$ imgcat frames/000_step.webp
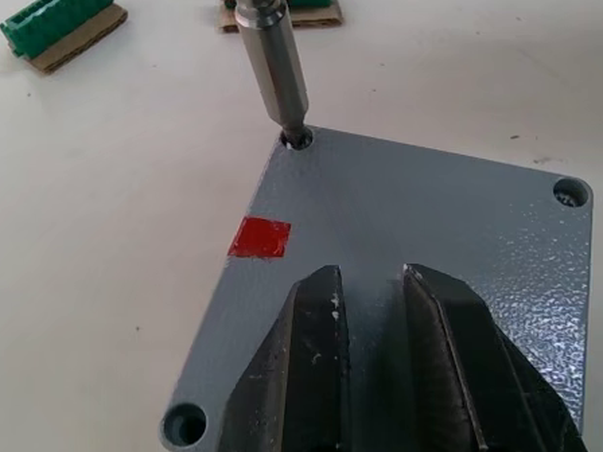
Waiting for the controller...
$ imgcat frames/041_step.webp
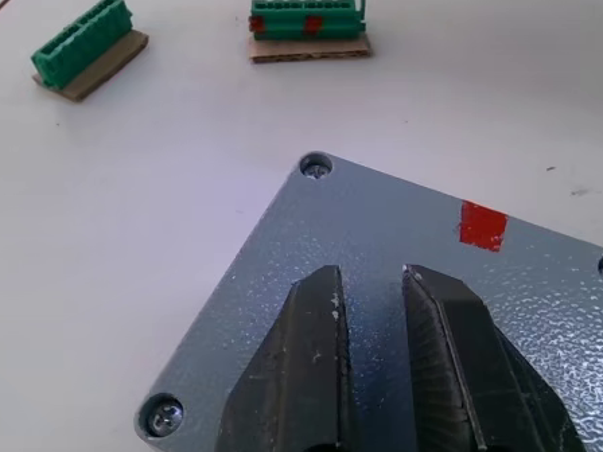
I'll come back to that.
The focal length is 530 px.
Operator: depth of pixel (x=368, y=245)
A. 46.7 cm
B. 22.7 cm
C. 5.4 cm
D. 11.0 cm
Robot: D.
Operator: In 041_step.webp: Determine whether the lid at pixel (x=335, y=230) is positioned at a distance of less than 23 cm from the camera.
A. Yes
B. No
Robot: A.
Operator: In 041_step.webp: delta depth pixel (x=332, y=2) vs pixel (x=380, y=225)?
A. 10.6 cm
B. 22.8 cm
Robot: A.
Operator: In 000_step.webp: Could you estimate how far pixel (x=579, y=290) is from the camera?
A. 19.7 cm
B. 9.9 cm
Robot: B.
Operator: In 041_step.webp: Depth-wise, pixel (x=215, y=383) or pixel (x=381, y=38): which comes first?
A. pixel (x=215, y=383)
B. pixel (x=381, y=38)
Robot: A.
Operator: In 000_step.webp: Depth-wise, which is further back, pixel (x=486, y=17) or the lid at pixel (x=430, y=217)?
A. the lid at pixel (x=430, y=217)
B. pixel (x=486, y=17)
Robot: B.
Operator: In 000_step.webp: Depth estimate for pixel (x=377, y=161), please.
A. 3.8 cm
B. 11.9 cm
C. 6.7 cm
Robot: B.
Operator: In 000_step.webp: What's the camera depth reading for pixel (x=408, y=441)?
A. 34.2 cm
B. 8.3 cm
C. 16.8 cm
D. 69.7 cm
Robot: B.
